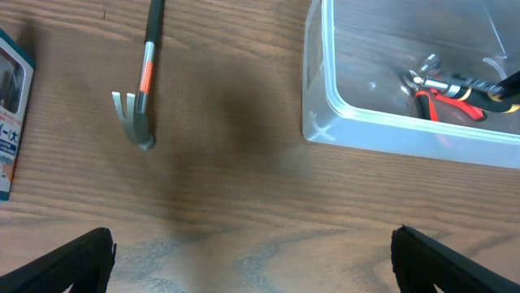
1. Is the box at pixel (17, 64) less than 500 mm from the gripper's fingertips? True or false?
True
2. I want to know the distance between the gripper fingertips and the container at pixel (370, 37). Measure in mm.
325 mm
